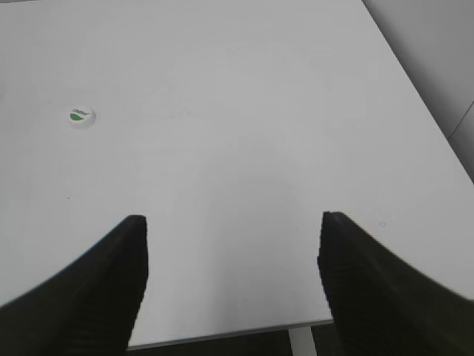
Q1. how far r the fingers from the cap at 82,116
(1) 96 mm (2) 854 mm (3) 199 mm (4) 413 mm
A1. (4) 413 mm

